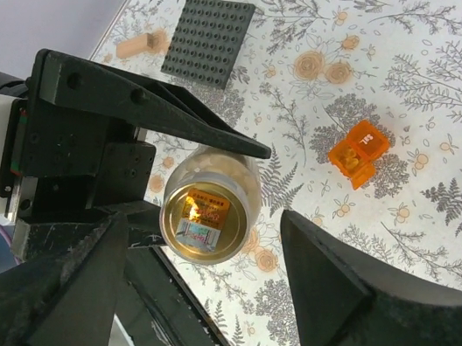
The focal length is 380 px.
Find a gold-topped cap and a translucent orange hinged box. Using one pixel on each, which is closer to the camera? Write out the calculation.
Gold-topped cap: at (219, 251), depth ≈ 16.7 cm
Translucent orange hinged box: at (360, 148), depth ≈ 41.1 cm
Depths: 16.7 < 41.1
Closer to the camera: gold-topped cap
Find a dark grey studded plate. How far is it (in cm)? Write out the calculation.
Pixel: (216, 19)
Edge pixels: (192, 79), (222, 1)
Size in pixels = √((222 - 192)² + (79 - 1)²) = 84 px
True size ≈ 12.5 cm
Distance from the camera = focal length · true size / size in pixels = 380 · 12.5 / 84 = 56.5 cm
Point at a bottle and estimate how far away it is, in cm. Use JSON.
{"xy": [211, 207], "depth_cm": 16.4}
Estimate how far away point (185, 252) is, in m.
0.17
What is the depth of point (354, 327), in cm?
7.3
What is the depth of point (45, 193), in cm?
20.4
